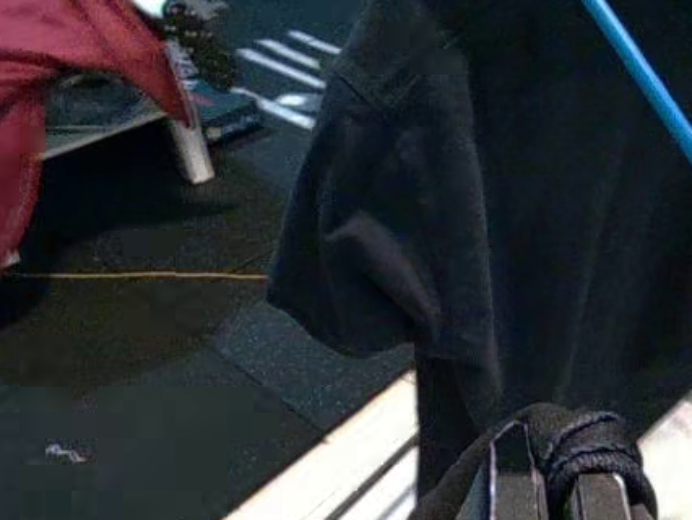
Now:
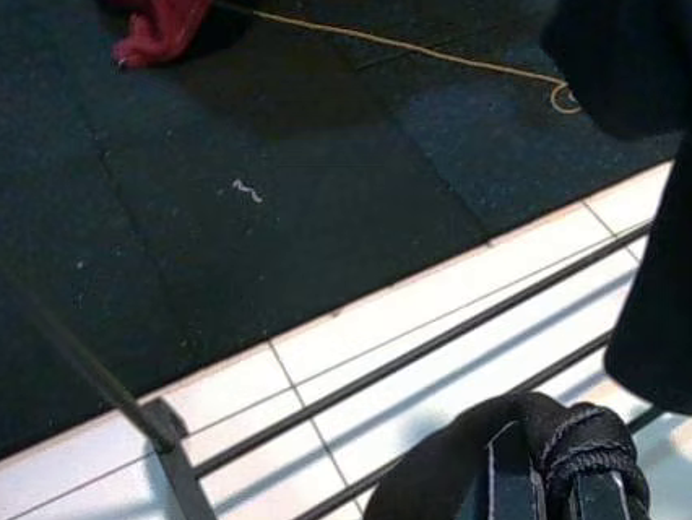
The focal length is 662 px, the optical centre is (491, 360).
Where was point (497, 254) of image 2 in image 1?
[336, 448]
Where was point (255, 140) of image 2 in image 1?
[67, 400]
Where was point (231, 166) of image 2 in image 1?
[43, 433]
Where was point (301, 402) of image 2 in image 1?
out of view
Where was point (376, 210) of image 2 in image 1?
[206, 439]
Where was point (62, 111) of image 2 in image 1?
out of view
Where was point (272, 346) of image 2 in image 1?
out of view
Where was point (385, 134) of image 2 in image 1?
[202, 362]
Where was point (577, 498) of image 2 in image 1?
on the gripper
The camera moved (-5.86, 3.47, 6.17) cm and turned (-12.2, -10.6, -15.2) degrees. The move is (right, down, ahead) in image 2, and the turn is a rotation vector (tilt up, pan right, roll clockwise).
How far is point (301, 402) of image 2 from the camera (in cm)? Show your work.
Match in image 1: out of view, so can't triangulate
Depth by eye ≈ 84.5 cm
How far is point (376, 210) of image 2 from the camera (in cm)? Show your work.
Match in image 1: (206, 439)
Lens distortion: small
With the camera's turn undone = (206, 439) rotated by (12.2, 10.6, 15.2) degrees = (347, 240)
Shift in y = 240 - 210 = 30 px
Pixels from centre = 240 - 360 = -120 px
Depth = (focal length * move down - pixels from centre * move ahead) / shift = (662 * 3.47 - (-120) * 6.17) / 30 = (2297.14 - (-740.4)) / 30 = 3037.54 / 30 = 101.3 cm
